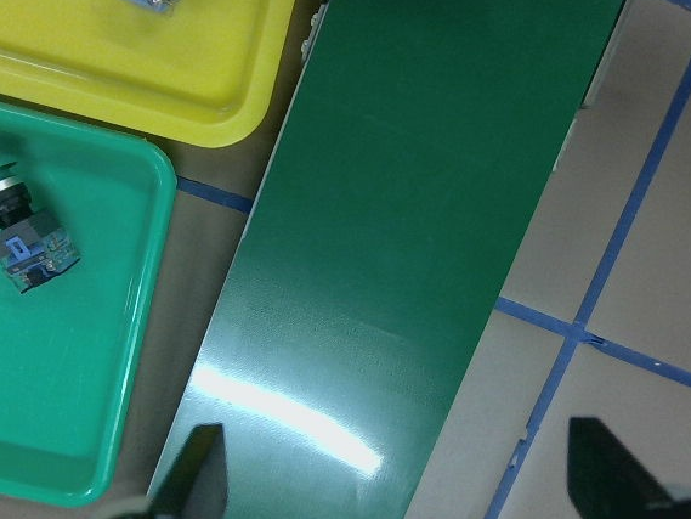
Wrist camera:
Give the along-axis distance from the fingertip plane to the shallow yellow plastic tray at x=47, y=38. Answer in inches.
I'd say 8.4 inches.
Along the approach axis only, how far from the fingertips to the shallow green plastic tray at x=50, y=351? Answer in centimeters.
21.9 centimeters more.
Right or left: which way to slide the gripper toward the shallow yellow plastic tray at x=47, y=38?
Going by the photo, left.
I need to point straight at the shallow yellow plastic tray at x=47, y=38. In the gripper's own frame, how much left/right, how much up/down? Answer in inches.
You'd move 8.0 inches left and 6.1 inches up.
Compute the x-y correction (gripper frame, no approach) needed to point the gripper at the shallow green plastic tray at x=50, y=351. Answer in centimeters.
Move 21.7 centimeters left and 5.0 centimeters down.
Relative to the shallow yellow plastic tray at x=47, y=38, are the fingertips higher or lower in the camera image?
In the camera image, the fingertips appear lower than the shallow yellow plastic tray at x=47, y=38.
